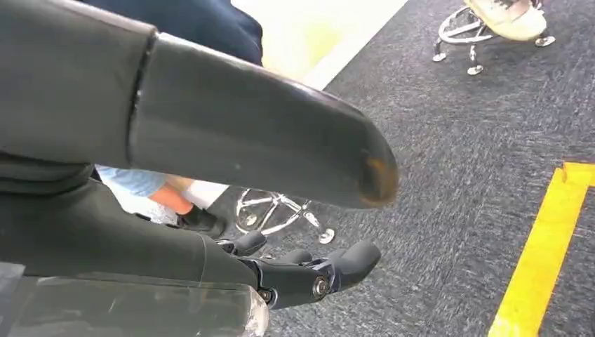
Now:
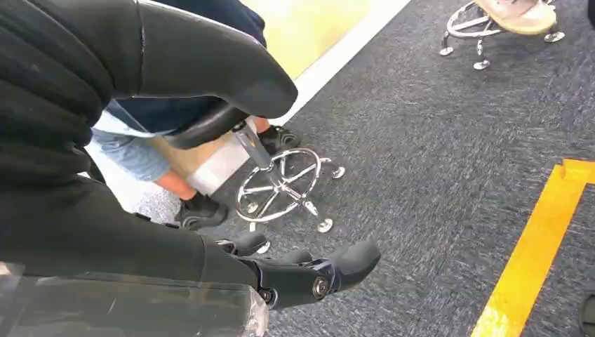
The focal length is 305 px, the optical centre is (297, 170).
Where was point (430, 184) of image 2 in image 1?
[431, 191]
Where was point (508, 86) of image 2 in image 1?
[503, 90]
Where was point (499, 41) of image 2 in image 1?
[491, 46]
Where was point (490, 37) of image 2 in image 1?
[482, 43]
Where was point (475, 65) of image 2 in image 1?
[469, 70]
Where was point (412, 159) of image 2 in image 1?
[412, 166]
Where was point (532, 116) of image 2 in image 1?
[529, 119]
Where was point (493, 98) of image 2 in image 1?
[489, 103]
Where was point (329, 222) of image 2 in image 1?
[330, 233]
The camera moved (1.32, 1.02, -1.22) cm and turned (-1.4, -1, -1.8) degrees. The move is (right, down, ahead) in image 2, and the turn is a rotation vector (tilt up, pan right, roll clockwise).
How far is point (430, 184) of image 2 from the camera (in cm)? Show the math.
Match in image 1: (431, 191)
Lens distortion: small
Corrected for the turn = (431, 191) rotated by (1.4, 1, 1.8) degrees = (437, 188)
Shift in x = 437 − 430 = 7 px, too small to triangulate
Depth ≈ 83.4 cm
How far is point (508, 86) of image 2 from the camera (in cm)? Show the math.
Match in image 1: (503, 90)
Lens distortion: small
Corrected for the turn = (503, 90) rotated by (1.4, 1, 1.8) degrees = (515, 88)
Shift in x = 515 − 508 = 7 px, too small to triangulate
Depth ≈ 95.5 cm
